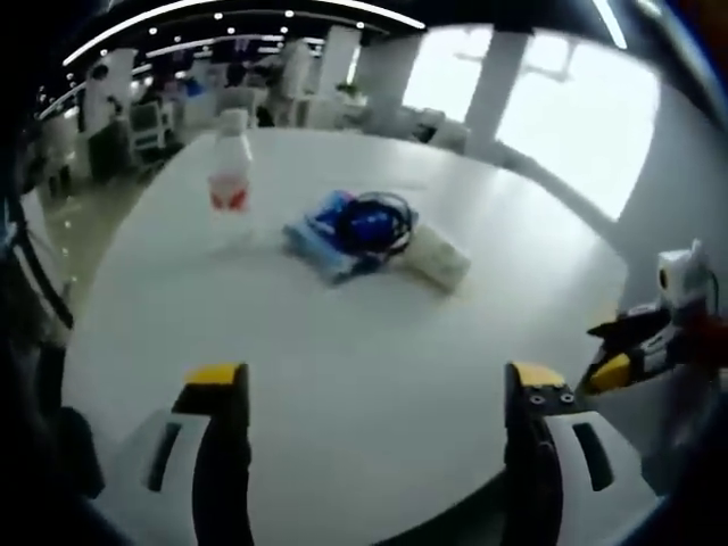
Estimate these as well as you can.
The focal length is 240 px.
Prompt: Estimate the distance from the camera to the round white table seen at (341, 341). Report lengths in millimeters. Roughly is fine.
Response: 226

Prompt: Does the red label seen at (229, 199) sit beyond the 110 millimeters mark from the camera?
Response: yes

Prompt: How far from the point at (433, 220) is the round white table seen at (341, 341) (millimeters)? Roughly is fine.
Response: 341

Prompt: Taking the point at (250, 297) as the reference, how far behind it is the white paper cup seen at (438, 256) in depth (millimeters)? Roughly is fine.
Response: 63

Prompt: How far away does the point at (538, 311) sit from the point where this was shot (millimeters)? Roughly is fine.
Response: 342

